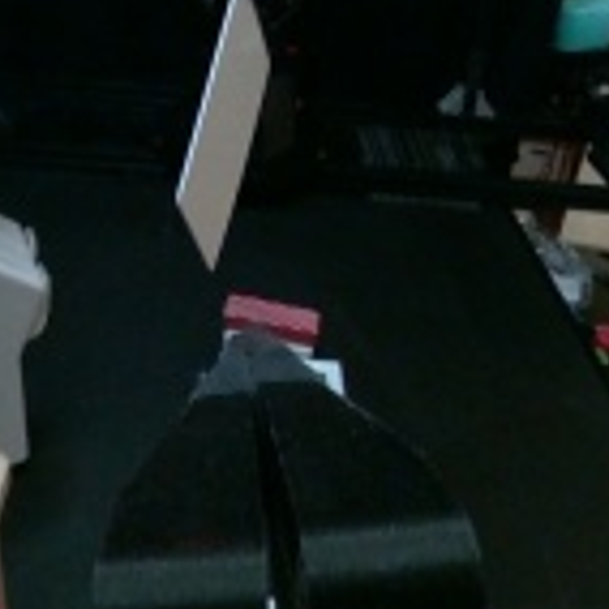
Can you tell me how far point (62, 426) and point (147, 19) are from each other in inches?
22.80

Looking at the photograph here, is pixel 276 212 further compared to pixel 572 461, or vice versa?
pixel 276 212

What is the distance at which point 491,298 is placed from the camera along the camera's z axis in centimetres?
75.2

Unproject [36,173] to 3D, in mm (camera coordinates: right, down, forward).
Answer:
(-333, -122, 804)

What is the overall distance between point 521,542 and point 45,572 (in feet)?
1.148

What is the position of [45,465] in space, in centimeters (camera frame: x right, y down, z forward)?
(-20.4, 9.5, 51.4)

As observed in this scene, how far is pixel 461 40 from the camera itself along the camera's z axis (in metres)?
1.071

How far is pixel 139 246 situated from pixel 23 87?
37.4 cm

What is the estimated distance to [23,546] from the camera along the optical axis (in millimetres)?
462

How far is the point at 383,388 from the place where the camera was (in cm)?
63.1

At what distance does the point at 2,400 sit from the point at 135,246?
0.962 ft

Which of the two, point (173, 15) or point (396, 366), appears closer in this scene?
point (396, 366)

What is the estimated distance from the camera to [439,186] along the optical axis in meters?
0.899

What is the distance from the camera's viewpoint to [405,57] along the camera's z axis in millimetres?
1071

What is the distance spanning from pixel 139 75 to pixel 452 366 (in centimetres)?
60.2

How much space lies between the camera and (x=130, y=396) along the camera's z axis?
0.576 metres

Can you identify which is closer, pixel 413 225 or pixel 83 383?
pixel 83 383

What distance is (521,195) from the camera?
2.985 feet

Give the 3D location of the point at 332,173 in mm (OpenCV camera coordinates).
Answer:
(35, -129, 886)

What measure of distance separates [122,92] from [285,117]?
0.259 meters

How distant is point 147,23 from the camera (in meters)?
0.968
